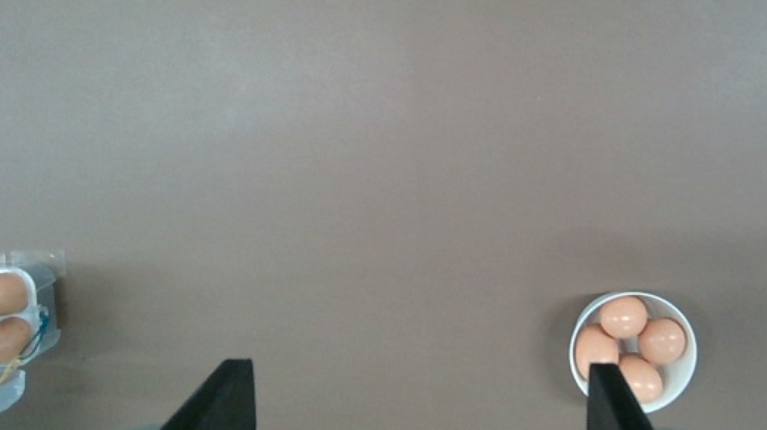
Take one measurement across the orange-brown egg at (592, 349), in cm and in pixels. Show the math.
True size ~ 3.9 cm
Opposite edges: (575, 358), (612, 339)
Apparent size = sqrt((612 - 575)**2 + (358 - 339)**2) = 42 px
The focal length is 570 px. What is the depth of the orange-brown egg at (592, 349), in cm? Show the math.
Depth = focal length * true size / apparent size = 570 * 3.9 / 42 = 52.9 cm
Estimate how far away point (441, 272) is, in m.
0.572
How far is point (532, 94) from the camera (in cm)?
55.8
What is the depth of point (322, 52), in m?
0.563
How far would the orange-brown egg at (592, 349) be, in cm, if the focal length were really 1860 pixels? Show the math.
Depth = focal length * true size / apparent size = 1860 * 3.9 / 42 = 172.7 cm
